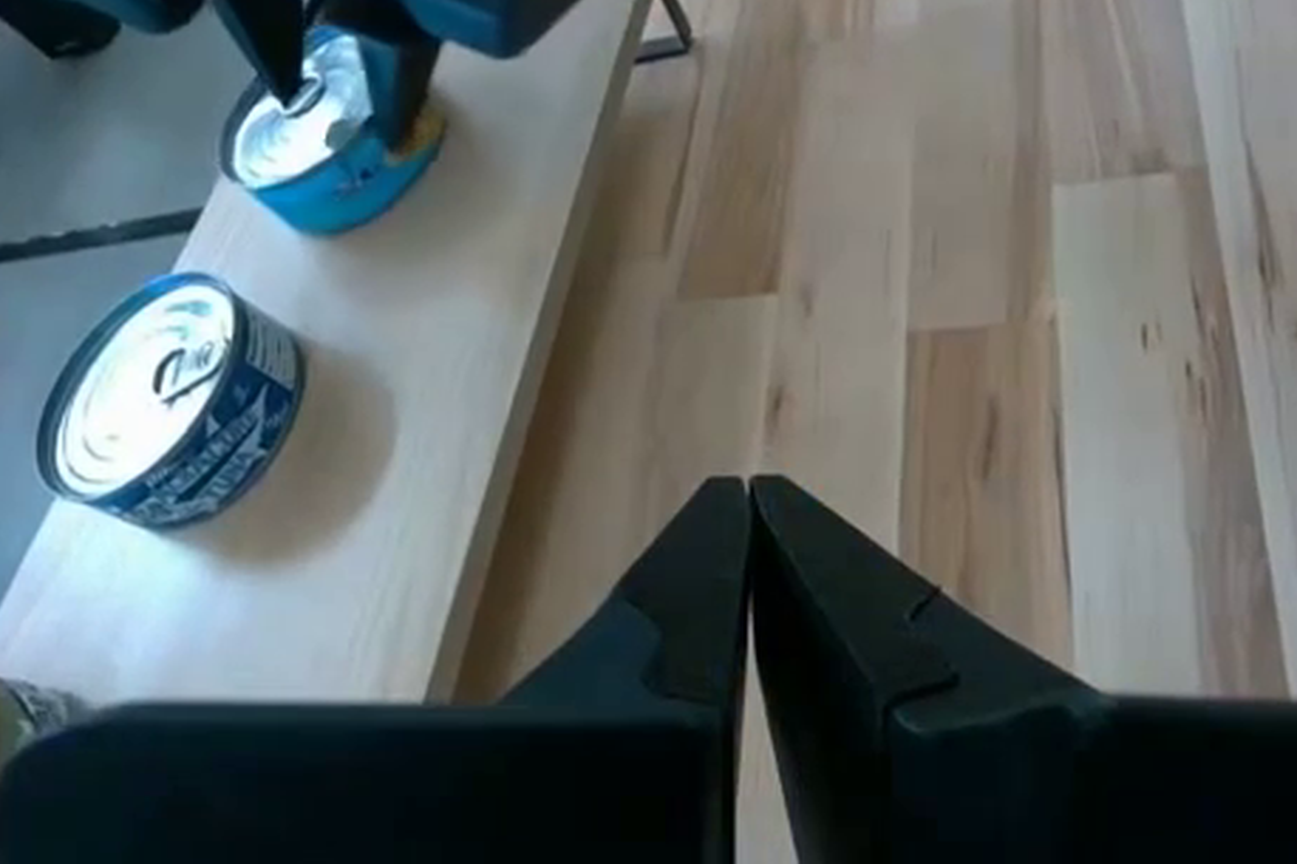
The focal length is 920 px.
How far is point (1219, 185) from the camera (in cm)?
26.9
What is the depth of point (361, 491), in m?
0.287
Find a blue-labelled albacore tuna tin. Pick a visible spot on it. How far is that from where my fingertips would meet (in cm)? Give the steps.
Where the fingertips would meet: at (756, 523), depth ≈ 11.0 cm
Blue-labelled albacore tuna tin: at (171, 409), depth ≈ 29.1 cm
Forward = object depth − fingertip depth = 29.1 − 11.0 = 18.1 cm
Right of the fingertips ≈ -16.9 cm
Down from the fingertips ≈ -0.4 cm
Straight-line distance = √(forward² + right² + down²) = √(18.1² + (-16.9)² + (-0.4)²) = 24.8 cm
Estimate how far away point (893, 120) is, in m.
0.331
